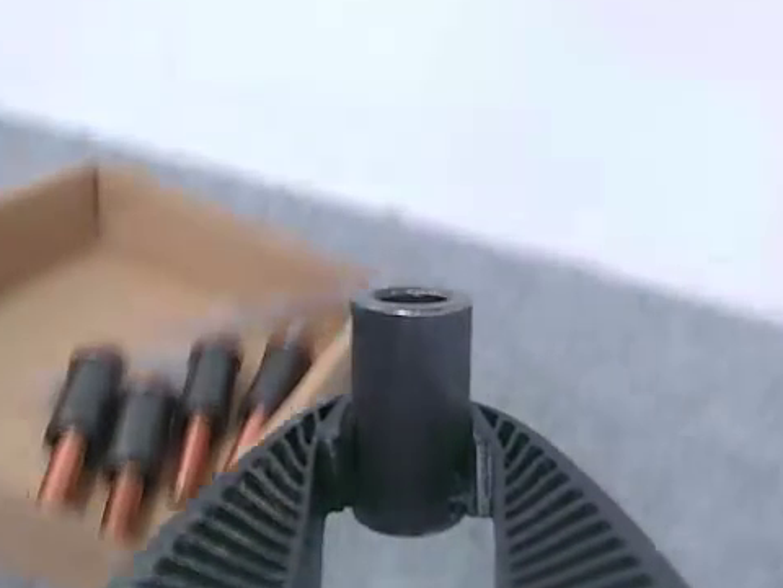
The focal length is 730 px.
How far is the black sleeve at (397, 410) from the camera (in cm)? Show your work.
Physical size: about 1.9 cm
Edges: (353, 410), (472, 410)
Size in the image = 472 - 353 = 119 px
Distance from the camera = focal length * physical size / size in the image = 730 * 1.9 / 119 = 11.7 cm
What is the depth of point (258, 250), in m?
0.32
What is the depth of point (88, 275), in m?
0.32
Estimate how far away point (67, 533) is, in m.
0.20
